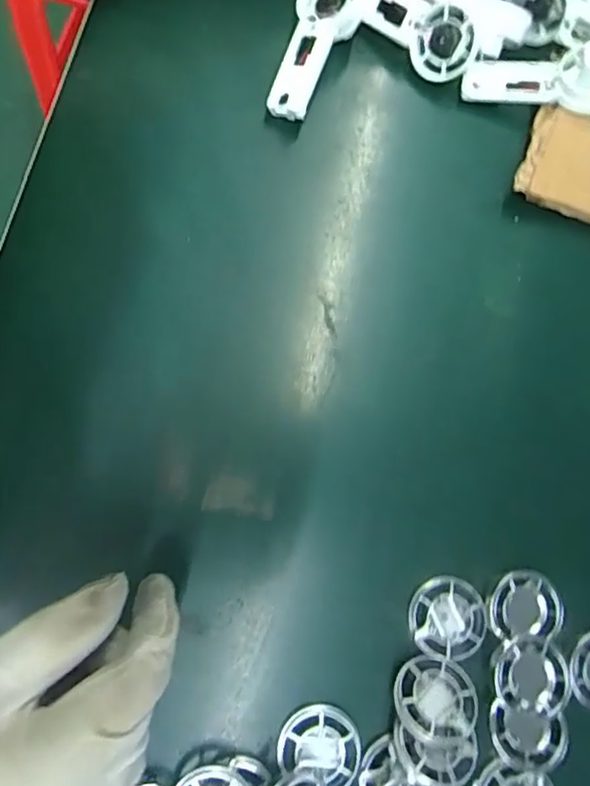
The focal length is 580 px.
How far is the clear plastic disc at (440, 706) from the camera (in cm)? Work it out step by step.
Endpoints: (435, 659), (436, 746)
Real size ~ 4.2 cm
Size in the image = sqrt((436 - 435)**2 + (746 - 659)**2) = 87 px
Distance from the camera = focal length * real size / size in the image = 580 * 4.2 / 87 = 28.0 cm
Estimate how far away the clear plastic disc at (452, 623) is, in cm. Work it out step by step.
Endpoints: (447, 575), (447, 659)
Real size ~ 4.3 cm
Size in the image = 659 - 575 = 84 px
Distance from the camera = focal length * real size / size in the image = 580 * 4.3 / 84 = 29.7 cm
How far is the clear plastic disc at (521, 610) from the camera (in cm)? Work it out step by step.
Endpoints: (487, 607), (563, 607)
Real size ~ 3.9 cm
Size in the image = 563 - 487 = 76 px
Distance from the camera = focal length * real size / size in the image = 580 * 3.9 / 76 = 29.8 cm
